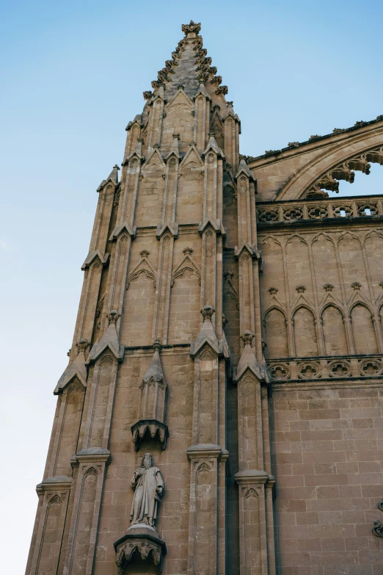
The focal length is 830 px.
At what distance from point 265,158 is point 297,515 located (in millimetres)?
12017

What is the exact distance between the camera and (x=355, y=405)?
17.1 meters

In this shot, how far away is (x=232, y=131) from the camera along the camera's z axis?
24359 mm

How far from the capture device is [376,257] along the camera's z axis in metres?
20.5

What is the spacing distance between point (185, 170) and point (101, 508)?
10.1 m

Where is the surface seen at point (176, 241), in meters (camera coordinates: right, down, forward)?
(-0.36, -1.09, 19.80)

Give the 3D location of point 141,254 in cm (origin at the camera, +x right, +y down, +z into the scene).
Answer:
(-119, -78, 1966)

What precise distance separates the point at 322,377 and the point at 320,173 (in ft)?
28.0

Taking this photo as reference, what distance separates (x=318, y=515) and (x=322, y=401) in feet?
8.58

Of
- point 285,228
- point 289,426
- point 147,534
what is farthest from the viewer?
point 285,228

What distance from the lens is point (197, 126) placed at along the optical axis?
23.8 m

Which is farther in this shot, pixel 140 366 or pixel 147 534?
pixel 140 366

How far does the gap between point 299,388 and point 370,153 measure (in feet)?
33.7

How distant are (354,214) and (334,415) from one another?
682cm

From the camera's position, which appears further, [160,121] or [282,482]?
[160,121]

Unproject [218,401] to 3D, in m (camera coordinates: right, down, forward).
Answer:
(0.52, 2.19, 15.94)

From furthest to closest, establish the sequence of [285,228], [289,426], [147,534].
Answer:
1. [285,228]
2. [289,426]
3. [147,534]

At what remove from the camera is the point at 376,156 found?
82.5 feet

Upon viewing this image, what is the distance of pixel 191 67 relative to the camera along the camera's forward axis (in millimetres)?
28078

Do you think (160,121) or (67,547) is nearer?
(67,547)

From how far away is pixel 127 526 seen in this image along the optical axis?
47.4 feet

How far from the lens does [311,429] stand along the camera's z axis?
55.1ft

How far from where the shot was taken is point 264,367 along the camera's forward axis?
17281 millimetres
